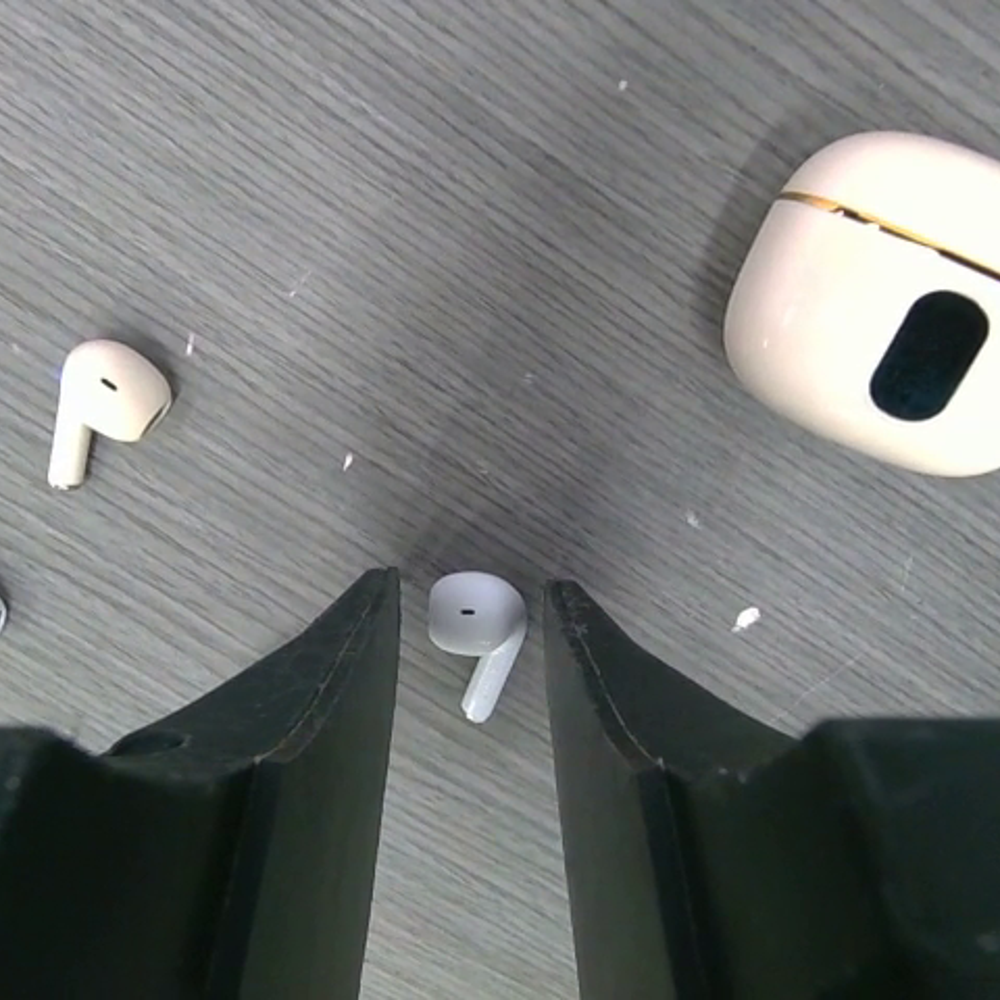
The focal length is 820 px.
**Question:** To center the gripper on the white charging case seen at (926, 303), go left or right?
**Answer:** Right, that's it.

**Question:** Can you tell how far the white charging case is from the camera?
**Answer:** Close to 4.4 in.

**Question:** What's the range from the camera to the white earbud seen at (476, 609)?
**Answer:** I'd estimate 5.8 in.

